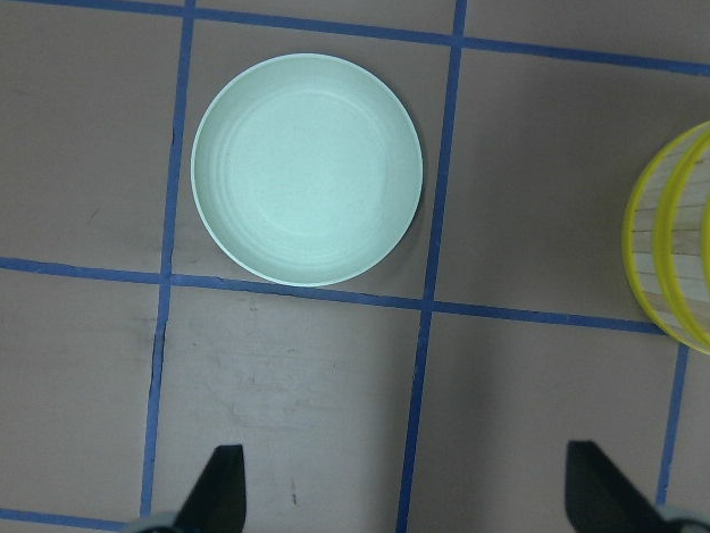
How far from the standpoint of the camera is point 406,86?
47.5cm

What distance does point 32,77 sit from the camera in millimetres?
478

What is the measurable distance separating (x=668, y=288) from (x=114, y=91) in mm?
506

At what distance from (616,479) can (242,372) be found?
40.4 cm

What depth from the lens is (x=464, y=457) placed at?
1.614ft

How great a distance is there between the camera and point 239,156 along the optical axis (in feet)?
1.55

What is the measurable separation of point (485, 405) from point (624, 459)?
0.465 ft

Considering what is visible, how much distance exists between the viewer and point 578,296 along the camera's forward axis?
48.3 cm

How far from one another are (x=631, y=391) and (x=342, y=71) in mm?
394

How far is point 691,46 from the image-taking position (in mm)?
469

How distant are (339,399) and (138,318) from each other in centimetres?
20.0

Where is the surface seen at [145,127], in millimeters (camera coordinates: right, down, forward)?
(-190, -126, 479)

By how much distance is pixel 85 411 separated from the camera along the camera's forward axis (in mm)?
493

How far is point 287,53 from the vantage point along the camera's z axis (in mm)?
474

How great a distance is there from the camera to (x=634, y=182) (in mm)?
477

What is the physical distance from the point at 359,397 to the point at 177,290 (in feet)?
0.64

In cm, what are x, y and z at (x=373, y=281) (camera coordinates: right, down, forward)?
(1.7, 1.4, 48.4)

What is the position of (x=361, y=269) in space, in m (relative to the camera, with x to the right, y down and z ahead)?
(0.006, 0.003, 0.459)
